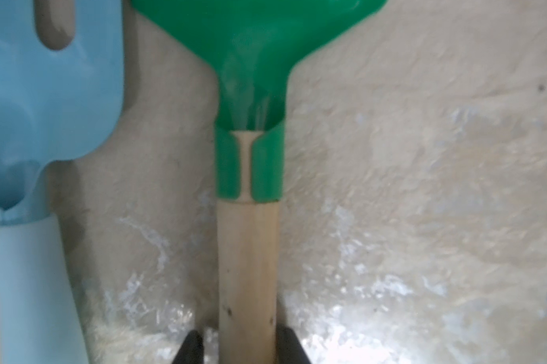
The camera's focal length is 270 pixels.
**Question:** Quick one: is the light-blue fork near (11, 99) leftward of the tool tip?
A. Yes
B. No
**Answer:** A.

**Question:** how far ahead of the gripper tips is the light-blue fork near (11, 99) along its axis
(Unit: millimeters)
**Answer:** 21 mm.

